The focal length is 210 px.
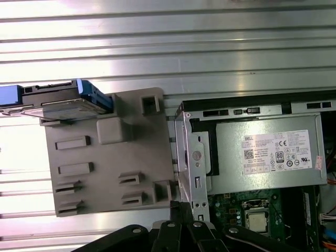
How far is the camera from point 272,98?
217mm

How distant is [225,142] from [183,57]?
224mm

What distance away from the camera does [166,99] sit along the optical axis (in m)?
0.384

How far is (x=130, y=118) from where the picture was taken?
373 mm

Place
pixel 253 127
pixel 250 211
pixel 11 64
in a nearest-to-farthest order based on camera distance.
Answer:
pixel 253 127, pixel 250 211, pixel 11 64

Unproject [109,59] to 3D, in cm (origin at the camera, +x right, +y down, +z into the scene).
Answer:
(-11.0, -12.7, 38.4)

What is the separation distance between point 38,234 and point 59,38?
35.8 centimetres

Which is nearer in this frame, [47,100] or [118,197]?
[47,100]

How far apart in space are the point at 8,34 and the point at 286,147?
19.49 inches

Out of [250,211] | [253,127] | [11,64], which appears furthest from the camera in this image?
[11,64]

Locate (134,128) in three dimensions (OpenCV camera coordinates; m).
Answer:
(-0.060, -0.001, 0.373)

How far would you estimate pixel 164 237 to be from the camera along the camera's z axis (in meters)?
0.094

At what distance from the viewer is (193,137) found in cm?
21.0

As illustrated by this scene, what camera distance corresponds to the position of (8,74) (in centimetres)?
37.9

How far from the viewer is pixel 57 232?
0.371 metres

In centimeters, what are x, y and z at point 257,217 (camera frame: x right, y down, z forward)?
(15.3, 15.4, 35.5)

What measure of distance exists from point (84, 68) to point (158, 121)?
0.555 ft

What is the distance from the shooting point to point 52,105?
0.764ft

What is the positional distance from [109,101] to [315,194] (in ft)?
1.180

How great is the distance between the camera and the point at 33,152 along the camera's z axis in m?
0.375

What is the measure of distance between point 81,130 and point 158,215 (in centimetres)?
20.6

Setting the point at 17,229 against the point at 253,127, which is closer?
the point at 253,127

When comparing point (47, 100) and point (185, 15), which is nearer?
point (47, 100)
